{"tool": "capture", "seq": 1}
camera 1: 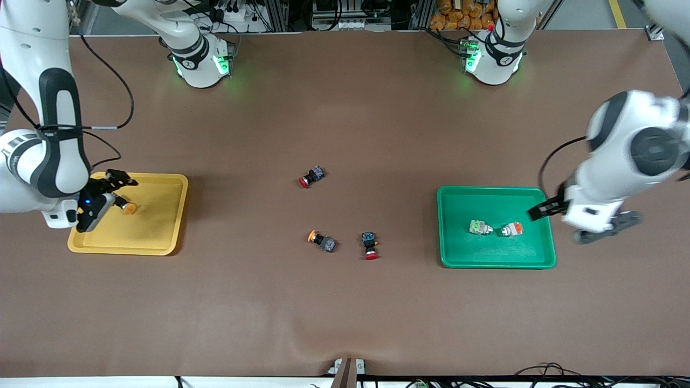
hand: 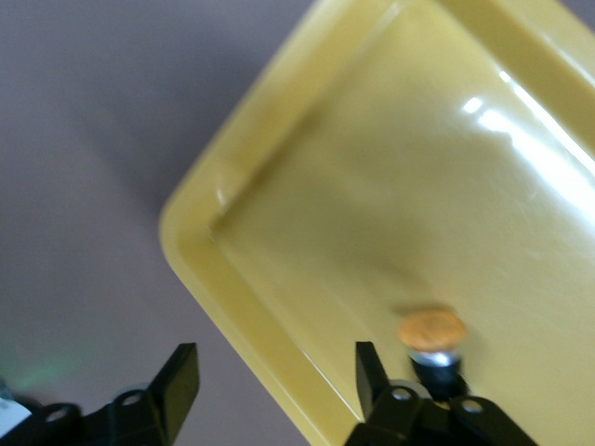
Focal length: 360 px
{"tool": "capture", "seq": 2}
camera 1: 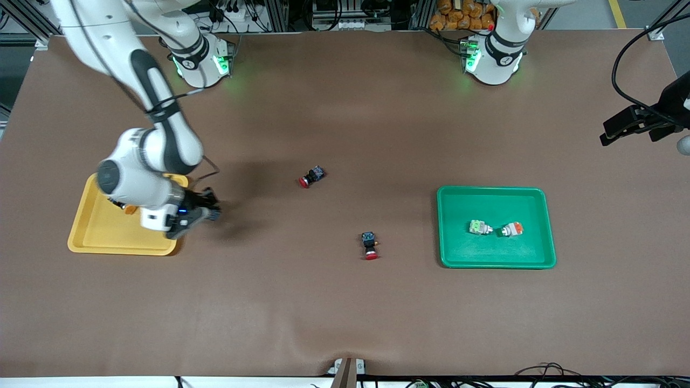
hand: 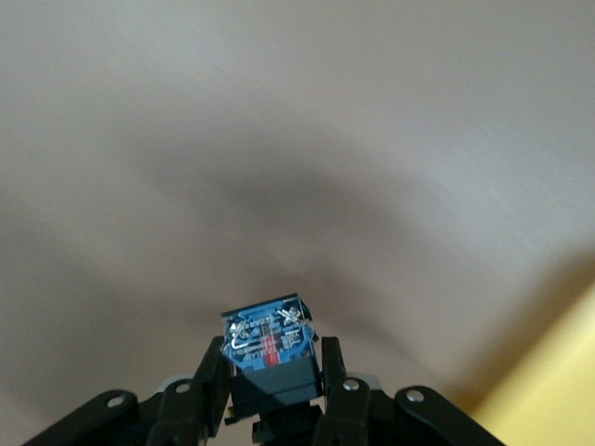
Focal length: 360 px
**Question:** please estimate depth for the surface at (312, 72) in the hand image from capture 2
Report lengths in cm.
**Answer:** 18.6 centimeters

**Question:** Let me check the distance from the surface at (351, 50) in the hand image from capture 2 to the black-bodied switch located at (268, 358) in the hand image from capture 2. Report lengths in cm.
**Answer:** 15.0 centimeters

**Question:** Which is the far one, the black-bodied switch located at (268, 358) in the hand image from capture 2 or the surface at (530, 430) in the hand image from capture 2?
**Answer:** the surface at (530, 430) in the hand image from capture 2

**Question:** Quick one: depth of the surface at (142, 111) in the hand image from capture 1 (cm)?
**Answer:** 28.6 centimeters

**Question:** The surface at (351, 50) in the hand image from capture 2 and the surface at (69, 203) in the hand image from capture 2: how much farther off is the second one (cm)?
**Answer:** 5.0 centimeters

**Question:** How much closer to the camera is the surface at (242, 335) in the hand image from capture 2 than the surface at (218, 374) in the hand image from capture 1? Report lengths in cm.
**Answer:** 17.2 centimeters

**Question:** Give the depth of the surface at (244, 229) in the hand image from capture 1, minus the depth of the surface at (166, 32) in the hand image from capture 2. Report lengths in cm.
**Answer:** 6.4 centimeters

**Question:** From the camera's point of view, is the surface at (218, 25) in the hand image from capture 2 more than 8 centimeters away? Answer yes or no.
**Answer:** yes

